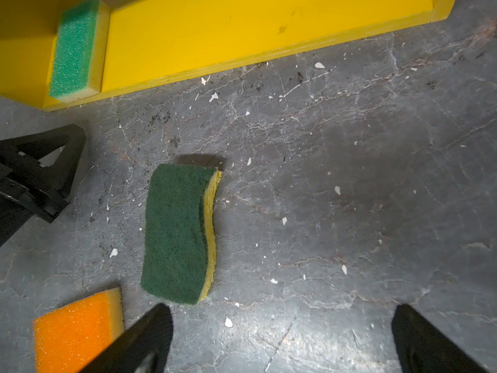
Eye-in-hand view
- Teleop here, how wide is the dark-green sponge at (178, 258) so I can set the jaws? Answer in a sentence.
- Width-wise, the dark-green sponge at (178, 258) comes in at 6.5 cm.
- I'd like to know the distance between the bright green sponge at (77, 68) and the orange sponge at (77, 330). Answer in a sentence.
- The real-world distance between the bright green sponge at (77, 68) and the orange sponge at (77, 330) is approximately 27.6 cm.
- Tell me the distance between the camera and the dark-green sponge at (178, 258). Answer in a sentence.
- Seen from the camera, the dark-green sponge at (178, 258) lies at a depth of 20.0 cm.
